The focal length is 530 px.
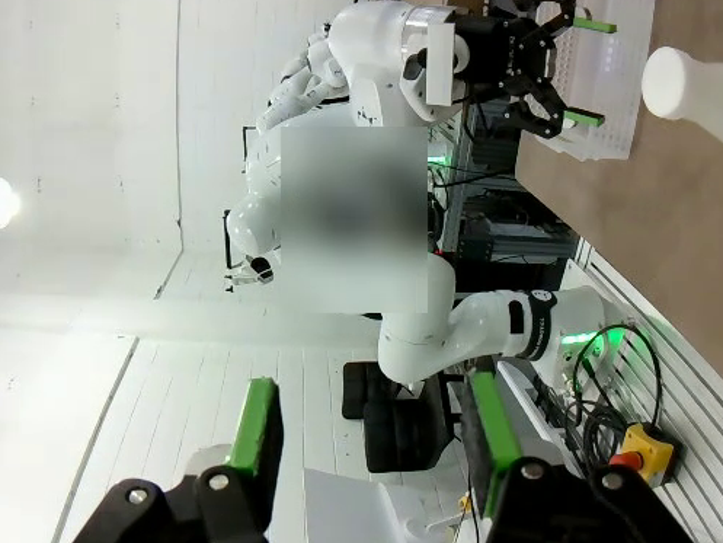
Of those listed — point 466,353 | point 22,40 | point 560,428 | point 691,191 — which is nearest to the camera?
point 691,191

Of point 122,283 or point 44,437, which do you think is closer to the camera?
point 44,437

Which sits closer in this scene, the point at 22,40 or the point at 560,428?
the point at 560,428

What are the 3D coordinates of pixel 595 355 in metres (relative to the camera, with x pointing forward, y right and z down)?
(0.862, 0.413, 0.149)

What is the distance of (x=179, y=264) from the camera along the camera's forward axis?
4219 mm

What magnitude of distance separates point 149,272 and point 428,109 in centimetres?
391.3

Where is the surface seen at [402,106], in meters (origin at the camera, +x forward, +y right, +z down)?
(0.584, 0.047, -0.188)

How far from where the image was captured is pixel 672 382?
685 millimetres

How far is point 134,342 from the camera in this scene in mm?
3221

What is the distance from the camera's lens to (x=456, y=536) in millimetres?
1223

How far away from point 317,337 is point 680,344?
313.1 centimetres

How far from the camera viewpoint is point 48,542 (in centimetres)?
182.0

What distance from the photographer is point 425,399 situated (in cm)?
283.9

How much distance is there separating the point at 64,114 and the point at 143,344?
197.7 centimetres

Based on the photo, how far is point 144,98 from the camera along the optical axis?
3.655m

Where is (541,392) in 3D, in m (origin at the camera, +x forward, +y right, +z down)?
(1.042, 0.378, 0.253)

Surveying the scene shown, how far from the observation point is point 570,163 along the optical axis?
76.7 centimetres

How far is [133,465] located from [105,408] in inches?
17.94

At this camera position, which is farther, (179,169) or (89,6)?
(179,169)

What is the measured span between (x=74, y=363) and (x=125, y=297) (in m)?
0.824

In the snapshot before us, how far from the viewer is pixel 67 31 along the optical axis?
327.9 cm

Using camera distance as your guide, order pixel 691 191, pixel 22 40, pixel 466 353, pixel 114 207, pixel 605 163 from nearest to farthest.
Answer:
1. pixel 691 191
2. pixel 605 163
3. pixel 466 353
4. pixel 22 40
5. pixel 114 207

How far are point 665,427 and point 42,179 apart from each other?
177.41 inches
